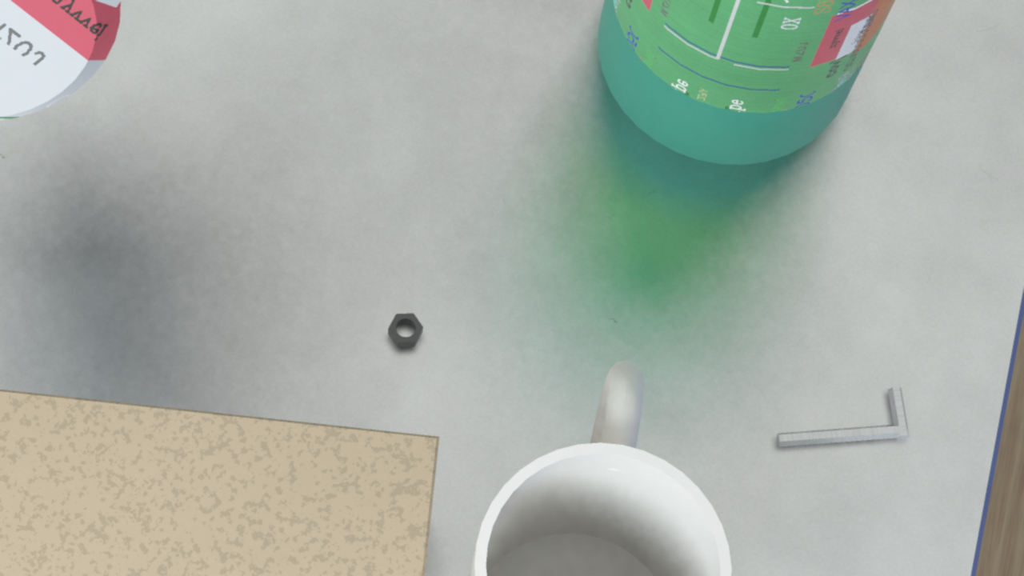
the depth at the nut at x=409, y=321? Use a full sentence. The nut at x=409, y=321 appears at a camera distance of 70.3 cm.
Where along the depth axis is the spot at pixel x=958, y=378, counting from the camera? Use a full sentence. The camera is separated from the spot at pixel x=958, y=378 by 71.4 cm.
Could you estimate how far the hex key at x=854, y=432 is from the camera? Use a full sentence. The camera sees the hex key at x=854, y=432 at a depth of 70.1 cm.
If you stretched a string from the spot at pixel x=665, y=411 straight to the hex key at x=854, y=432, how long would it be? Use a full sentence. Going straight from the spot at pixel x=665, y=411 to the hex key at x=854, y=432 covers 6.0 cm.
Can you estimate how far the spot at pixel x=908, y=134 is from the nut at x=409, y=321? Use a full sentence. Between the nut at x=409, y=321 and the spot at pixel x=908, y=134, the distance is 18.1 cm.
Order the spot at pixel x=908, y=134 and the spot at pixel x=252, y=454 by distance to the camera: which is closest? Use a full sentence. Weighing the spot at pixel x=908, y=134 against the spot at pixel x=252, y=454 for camera distance, the nearer is the spot at pixel x=252, y=454.
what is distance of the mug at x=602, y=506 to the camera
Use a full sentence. Seen from the camera, the mug at x=602, y=506 lies at a depth of 65.1 cm.
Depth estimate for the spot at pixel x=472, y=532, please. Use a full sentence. Measured from the camera, the spot at pixel x=472, y=532 is 68.4 cm away.
